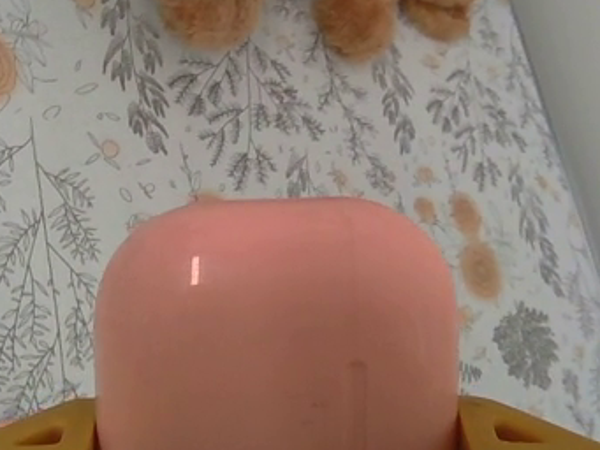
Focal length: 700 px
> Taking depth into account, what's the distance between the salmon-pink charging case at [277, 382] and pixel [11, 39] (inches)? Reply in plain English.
A string stretched from the salmon-pink charging case at [277, 382] to pixel [11, 39] would measure 12.6 in.
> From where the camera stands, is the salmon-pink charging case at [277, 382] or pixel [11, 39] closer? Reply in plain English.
When the salmon-pink charging case at [277, 382] and pixel [11, 39] are compared by distance to the camera, the closer is the salmon-pink charging case at [277, 382].
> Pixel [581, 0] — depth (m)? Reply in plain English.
In camera coordinates, pixel [581, 0] has a depth of 0.622 m.
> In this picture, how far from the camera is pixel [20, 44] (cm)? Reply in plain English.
Seen from the camera, pixel [20, 44] lies at a depth of 34.3 cm.
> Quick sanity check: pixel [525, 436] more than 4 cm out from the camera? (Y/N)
Y
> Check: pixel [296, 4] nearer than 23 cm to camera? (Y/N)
N
